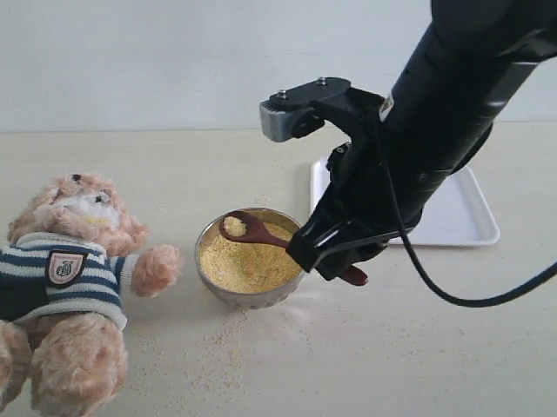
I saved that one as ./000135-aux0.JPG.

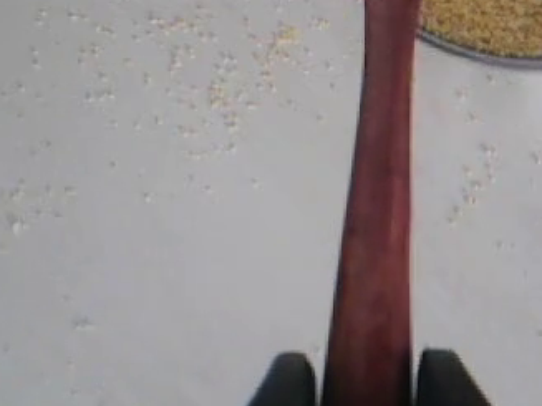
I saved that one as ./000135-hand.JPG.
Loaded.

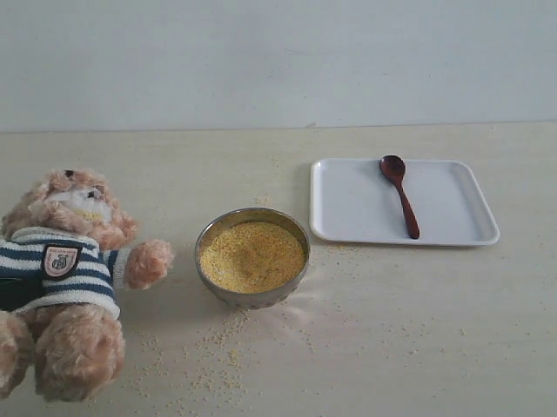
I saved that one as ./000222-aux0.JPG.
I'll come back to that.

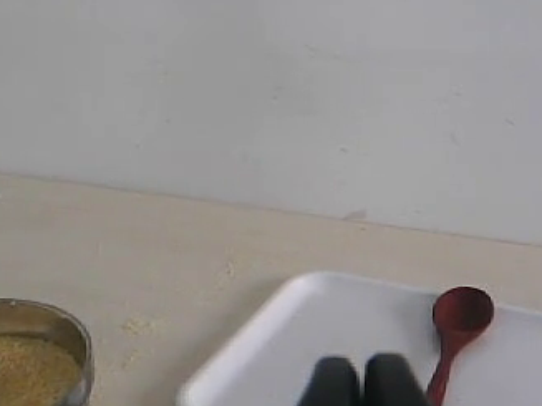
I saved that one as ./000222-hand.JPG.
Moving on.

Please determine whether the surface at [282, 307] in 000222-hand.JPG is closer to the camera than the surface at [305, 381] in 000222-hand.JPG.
No.
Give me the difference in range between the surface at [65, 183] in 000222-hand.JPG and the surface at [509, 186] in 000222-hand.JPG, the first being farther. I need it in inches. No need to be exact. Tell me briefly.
Around 8 in, I think.
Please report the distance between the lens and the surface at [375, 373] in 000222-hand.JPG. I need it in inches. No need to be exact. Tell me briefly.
I'd say 4 in.
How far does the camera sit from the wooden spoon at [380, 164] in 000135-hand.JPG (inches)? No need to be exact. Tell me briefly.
4 in, roughly.
